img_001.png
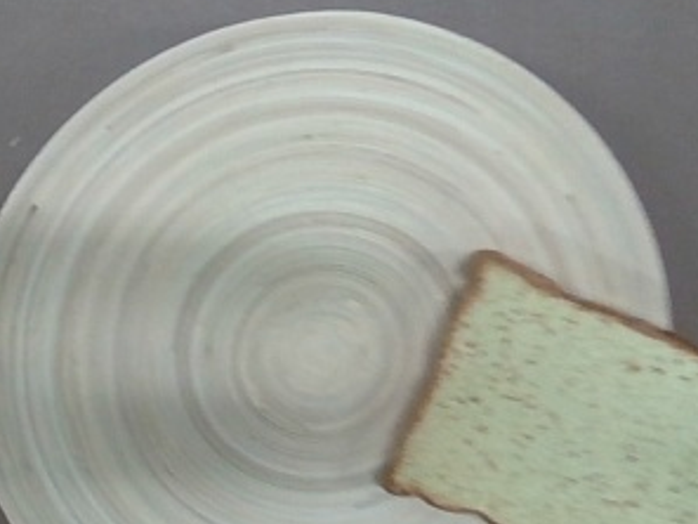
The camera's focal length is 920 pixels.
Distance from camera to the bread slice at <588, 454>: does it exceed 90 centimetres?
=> No
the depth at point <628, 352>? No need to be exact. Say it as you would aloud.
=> Thirty-nine centimetres
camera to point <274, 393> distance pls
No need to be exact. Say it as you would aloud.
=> Forty-two centimetres
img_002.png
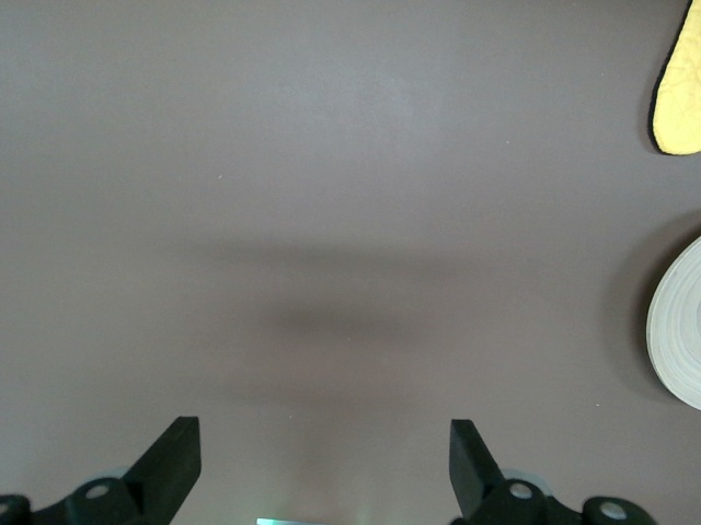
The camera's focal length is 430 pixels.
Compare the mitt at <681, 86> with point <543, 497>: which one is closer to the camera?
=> Point <543, 497>
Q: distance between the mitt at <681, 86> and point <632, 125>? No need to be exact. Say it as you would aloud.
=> Six centimetres
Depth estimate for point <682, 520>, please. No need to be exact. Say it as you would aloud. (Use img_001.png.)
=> Forty centimetres
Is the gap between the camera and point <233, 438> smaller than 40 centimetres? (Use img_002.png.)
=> No
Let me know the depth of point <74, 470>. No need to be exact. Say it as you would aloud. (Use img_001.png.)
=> Forty centimetres
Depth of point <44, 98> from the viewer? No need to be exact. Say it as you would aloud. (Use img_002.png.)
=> Fifty-three centimetres
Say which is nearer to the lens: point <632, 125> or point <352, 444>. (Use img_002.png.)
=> Point <632, 125>
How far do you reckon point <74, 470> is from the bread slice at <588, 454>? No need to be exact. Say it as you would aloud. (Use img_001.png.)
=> Twenty-two centimetres
